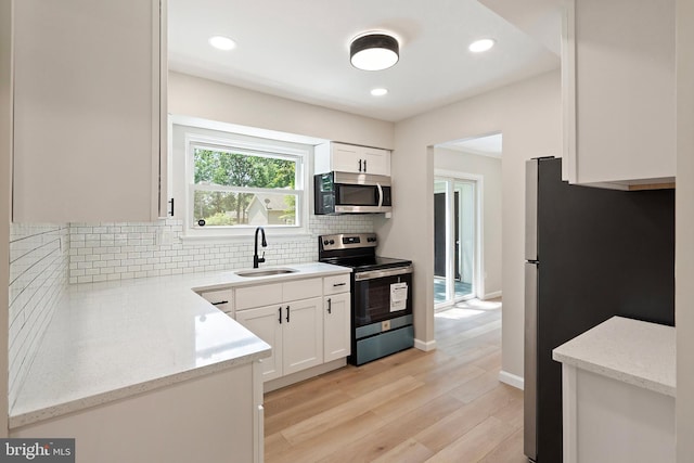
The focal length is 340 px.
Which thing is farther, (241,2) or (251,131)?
(251,131)

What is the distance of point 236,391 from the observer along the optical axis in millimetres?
1152

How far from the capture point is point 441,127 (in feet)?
10.9

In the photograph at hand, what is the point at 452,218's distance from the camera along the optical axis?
534cm

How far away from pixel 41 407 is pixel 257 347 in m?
0.57

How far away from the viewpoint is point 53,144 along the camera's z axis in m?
0.92

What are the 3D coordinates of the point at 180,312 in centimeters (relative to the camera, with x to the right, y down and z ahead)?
(-80, 39, 163)

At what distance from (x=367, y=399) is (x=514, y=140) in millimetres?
2364

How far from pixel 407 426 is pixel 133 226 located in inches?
96.6

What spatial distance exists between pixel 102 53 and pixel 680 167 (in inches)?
61.8

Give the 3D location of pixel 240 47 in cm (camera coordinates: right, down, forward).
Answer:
(-69, -118, 218)

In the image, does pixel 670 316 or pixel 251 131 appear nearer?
pixel 670 316

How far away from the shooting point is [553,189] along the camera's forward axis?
5.63 feet

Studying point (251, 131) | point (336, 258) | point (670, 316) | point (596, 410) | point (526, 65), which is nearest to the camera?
point (596, 410)

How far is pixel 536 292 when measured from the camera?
188 centimetres

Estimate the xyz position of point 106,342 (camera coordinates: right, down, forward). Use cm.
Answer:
(-88, 40, 123)

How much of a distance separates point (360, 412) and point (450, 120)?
2652 millimetres

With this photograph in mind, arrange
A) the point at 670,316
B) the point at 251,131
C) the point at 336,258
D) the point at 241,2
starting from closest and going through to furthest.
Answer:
the point at 670,316 → the point at 241,2 → the point at 251,131 → the point at 336,258

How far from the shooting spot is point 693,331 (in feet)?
2.64

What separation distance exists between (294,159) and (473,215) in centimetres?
338

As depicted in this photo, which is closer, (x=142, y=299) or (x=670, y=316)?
(x=670, y=316)

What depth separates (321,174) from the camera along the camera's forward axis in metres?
3.48

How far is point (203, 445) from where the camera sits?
42.6 inches
